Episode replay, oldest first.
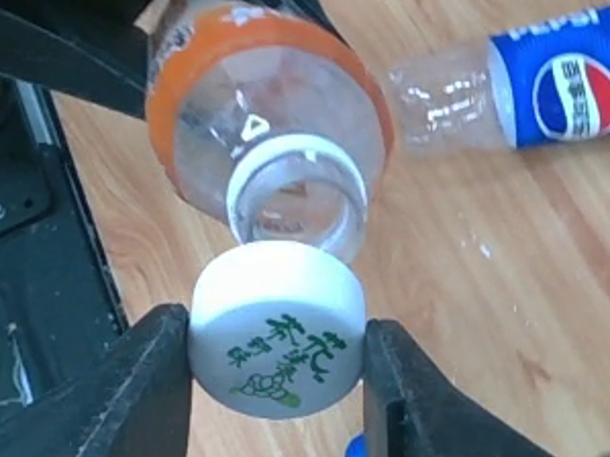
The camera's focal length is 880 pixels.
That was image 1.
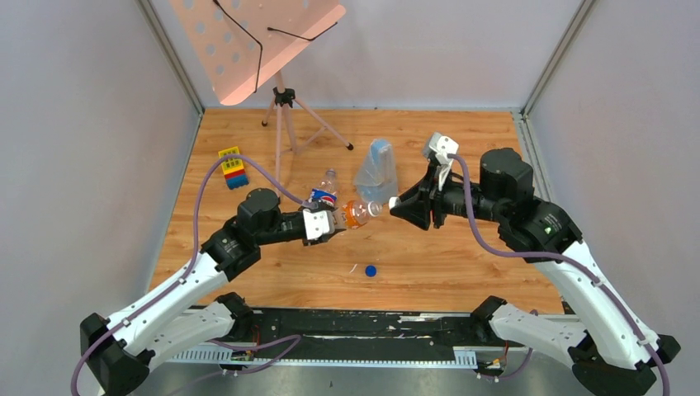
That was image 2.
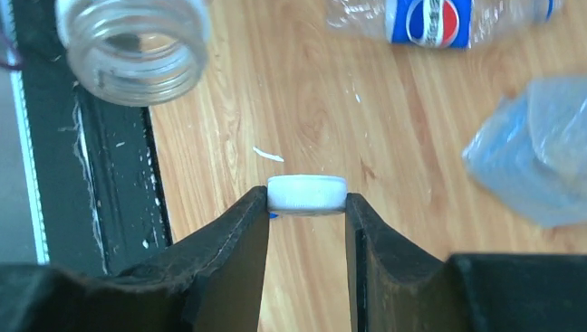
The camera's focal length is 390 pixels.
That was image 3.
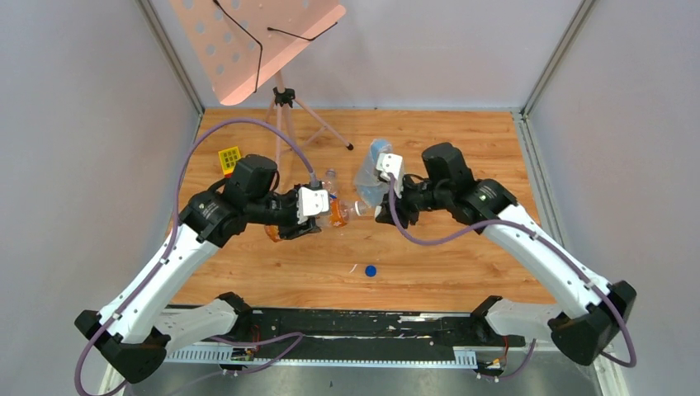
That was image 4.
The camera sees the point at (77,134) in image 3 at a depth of 0.410m.
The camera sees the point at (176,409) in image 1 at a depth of 0.134m.
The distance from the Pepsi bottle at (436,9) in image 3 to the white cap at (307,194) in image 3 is 0.289m.
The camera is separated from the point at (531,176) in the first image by 0.523m.
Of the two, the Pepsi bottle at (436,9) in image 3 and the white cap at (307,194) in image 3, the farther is the Pepsi bottle.
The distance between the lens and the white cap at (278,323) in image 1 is 0.137m.
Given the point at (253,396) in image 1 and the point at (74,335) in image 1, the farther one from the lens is the point at (74,335) in image 1.
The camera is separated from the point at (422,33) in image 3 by 0.353m.
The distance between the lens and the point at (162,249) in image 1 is 0.551m.
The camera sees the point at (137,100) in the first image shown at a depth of 0.269m.
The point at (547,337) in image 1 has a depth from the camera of 0.485m.
